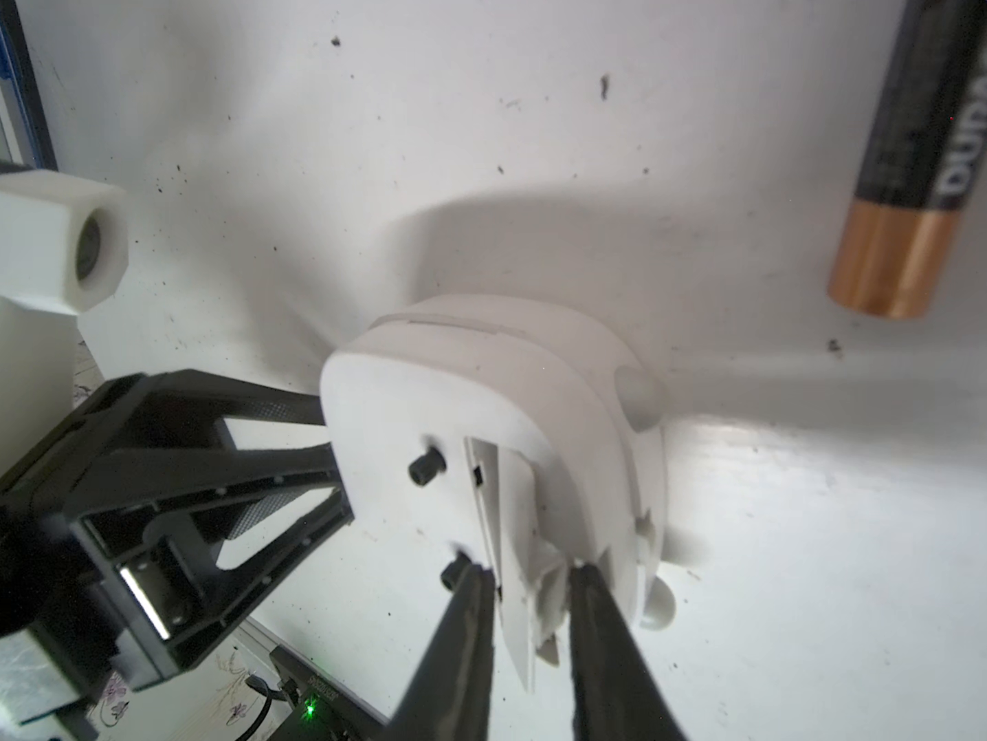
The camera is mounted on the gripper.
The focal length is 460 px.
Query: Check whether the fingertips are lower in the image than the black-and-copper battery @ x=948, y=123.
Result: Yes
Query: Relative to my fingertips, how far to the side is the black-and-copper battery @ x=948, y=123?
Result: Right 55 millimetres
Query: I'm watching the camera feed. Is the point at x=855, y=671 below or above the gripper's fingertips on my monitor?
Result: Below
